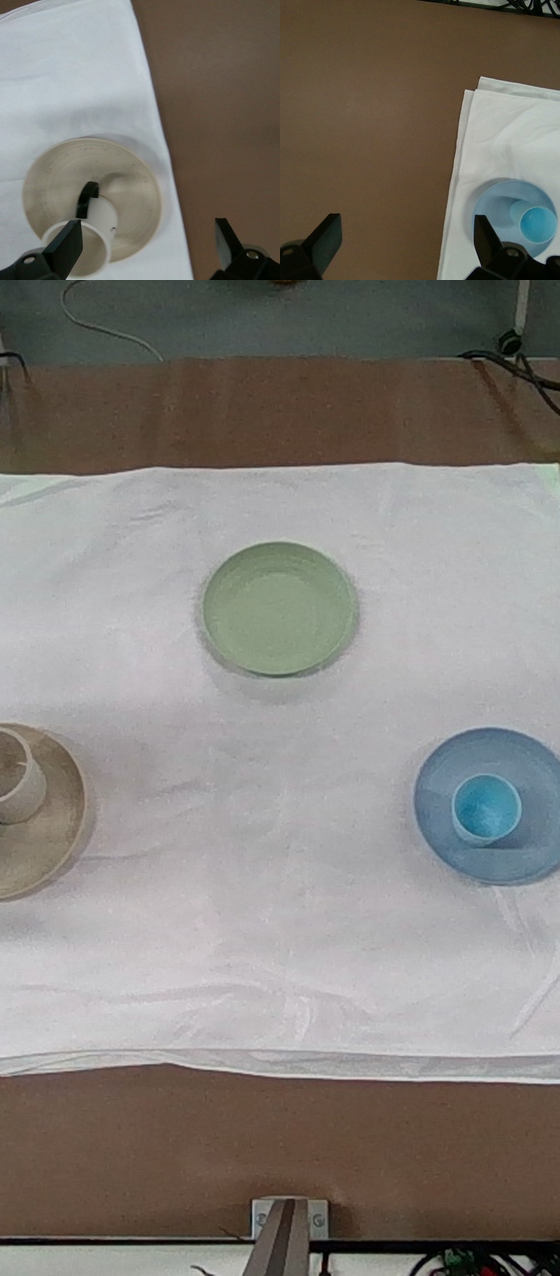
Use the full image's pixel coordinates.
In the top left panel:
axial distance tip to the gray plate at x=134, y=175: 0.215 meters.
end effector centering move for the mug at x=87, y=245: Left 0.121 meters; down 0.149 meters.
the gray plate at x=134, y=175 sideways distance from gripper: Left 0.037 meters.
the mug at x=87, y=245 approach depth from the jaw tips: 0.213 meters.
